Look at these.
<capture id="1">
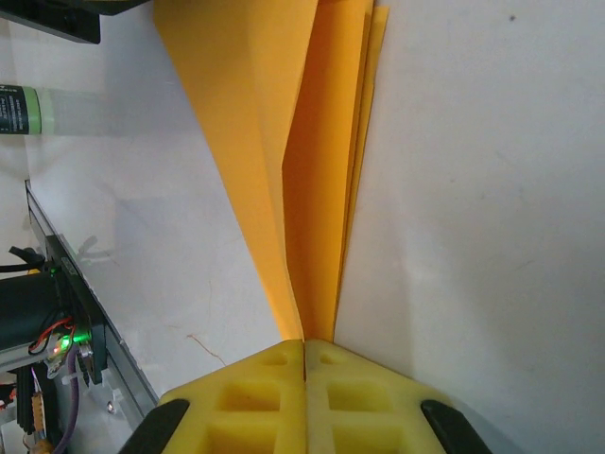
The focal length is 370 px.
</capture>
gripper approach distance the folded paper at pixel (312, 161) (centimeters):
1.2
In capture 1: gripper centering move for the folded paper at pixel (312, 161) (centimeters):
0.1 right, 4.8 up
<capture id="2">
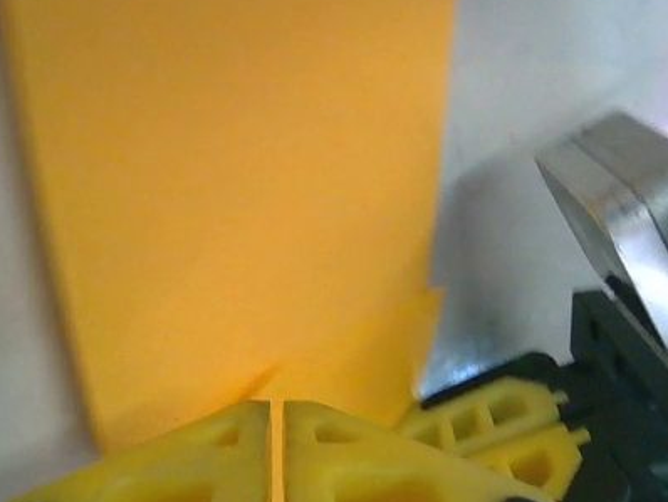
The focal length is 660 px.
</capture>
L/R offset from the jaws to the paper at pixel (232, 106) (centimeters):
0.8 left
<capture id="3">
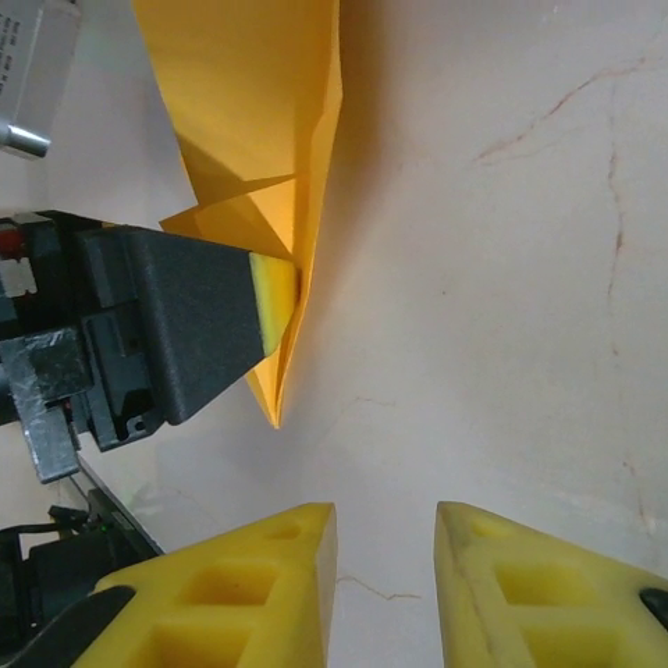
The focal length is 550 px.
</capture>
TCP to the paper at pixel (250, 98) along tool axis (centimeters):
11.2
